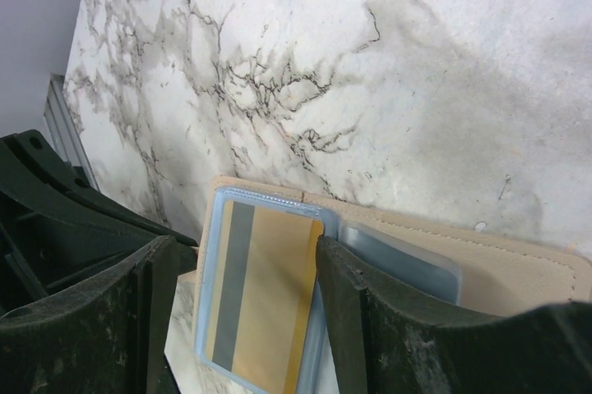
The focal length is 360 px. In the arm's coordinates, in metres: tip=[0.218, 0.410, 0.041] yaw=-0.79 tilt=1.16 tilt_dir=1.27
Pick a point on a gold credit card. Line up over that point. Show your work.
Gold credit card: at (265, 270)
Spot straight below the gripper: (277, 242)
Offset right in the image ≈ -0.007 m
Offset up in the image ≈ -0.013 m
Image right, in the arm's axes = (cos(yaw), sin(yaw)) = (cos(-0.79), sin(-0.79)) = (0.704, -0.710)
Image up, in the arm's axes = (-sin(yaw), cos(yaw)) = (0.710, 0.704)
Move = offset right × image right + offset up × image up = -0.007 × (0.704, -0.710) + (-0.013) × (0.710, 0.704) = (-0.014, -0.004) m
Goal = tip + move = (0.218, 0.410) + (-0.014, -0.004) = (0.204, 0.406) m
Distance to move = √((-0.014)² + (-0.004)²) = 0.015 m
Lined up before the move (within 0.02 m)? 0.015 < 0.02, so yes
